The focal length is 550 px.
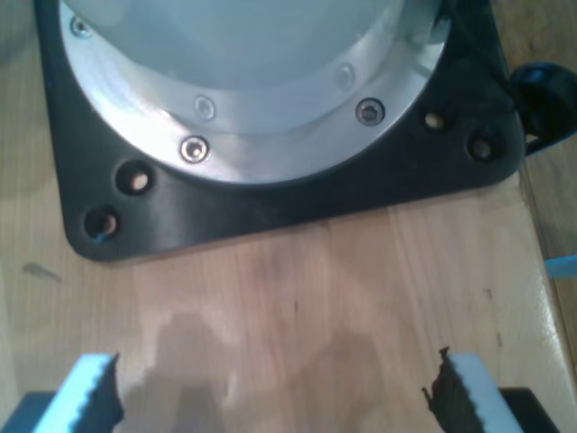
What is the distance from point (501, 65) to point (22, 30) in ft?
0.524

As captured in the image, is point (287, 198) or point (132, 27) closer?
point (132, 27)

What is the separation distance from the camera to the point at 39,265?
0.589ft

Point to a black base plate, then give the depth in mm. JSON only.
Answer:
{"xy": [271, 212], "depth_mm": 172}

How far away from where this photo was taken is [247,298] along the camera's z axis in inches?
6.85

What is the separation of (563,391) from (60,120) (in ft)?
0.581

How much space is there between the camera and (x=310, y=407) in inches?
6.64

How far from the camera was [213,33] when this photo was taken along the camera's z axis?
85mm

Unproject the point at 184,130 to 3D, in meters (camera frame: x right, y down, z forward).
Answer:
(-0.030, -0.026, 0.157)

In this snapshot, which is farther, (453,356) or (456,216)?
(456,216)

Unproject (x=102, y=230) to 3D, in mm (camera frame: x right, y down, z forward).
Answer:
(-60, 3, 177)

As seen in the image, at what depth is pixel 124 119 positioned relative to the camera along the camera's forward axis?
0.164 meters

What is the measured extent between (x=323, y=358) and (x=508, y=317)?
0.189 ft

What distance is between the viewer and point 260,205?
16.2 centimetres

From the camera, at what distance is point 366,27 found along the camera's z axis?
0.096 m

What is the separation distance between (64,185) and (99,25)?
0.095m

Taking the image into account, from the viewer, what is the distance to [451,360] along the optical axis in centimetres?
12.2

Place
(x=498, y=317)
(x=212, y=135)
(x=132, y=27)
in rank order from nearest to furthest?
(x=132, y=27) → (x=212, y=135) → (x=498, y=317)
